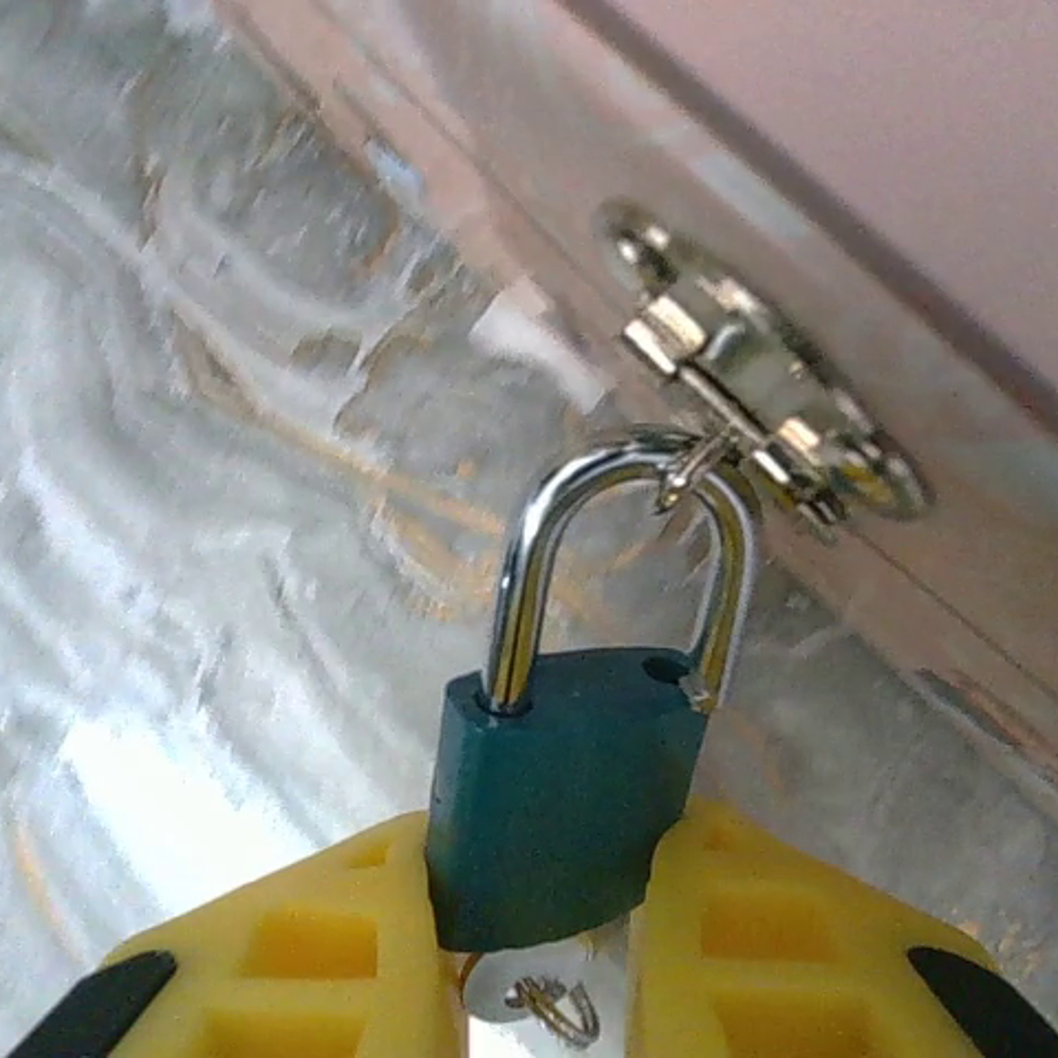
(1) The padlock near <567, 750> — how long is it? (in cm)
Solution: 5.1
(2) Let me know the depth of the silver shackle near <646, 452>. (in cm)
Solution: 7.3
(3) Kindly provide the distance between the padlock near <567, 750> and the silver shackle near <646, 452>. (in cm)
Solution: 2.7
